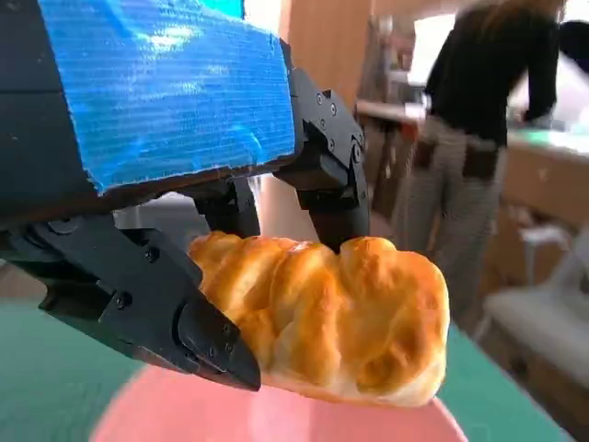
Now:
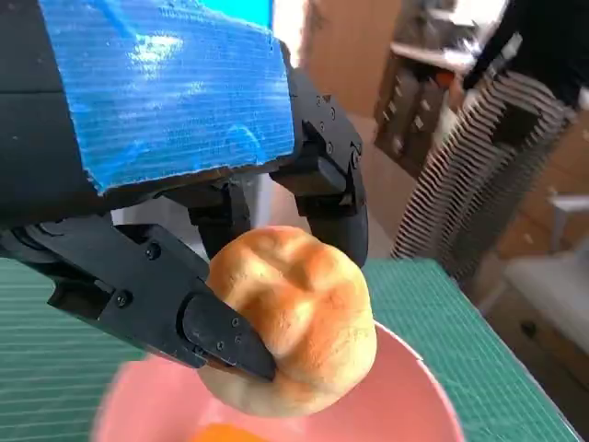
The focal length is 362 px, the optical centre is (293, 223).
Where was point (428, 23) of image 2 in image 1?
[388, 83]
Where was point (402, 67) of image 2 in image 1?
[368, 123]
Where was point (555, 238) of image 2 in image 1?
[529, 272]
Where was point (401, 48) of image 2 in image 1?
[365, 106]
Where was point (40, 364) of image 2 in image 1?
out of view
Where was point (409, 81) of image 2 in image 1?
[376, 136]
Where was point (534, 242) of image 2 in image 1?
[510, 278]
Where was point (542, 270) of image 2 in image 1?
[522, 302]
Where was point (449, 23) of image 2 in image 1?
[405, 84]
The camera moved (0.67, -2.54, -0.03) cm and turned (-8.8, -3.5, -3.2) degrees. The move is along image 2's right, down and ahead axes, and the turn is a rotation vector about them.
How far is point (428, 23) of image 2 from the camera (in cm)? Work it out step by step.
In image 1: (388, 83)
Lens distortion: small
Corrected for the turn = (388, 83) rotated by (8.8, 3.5, 3.2) degrees = (430, 18)
Disparity in y = 18 − 23 = -5 px, too small to triangulate
Depth ≈ 264.0 cm
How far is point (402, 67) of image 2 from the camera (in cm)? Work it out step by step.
In image 1: (368, 123)
Lens distortion: small
Corrected for the turn = (368, 123) rotated by (8.8, 3.5, 3.2) degrees = (404, 63)
Disparity in y = 63 − 67 = -4 px, too small to triangulate
Depth ≈ 277.6 cm
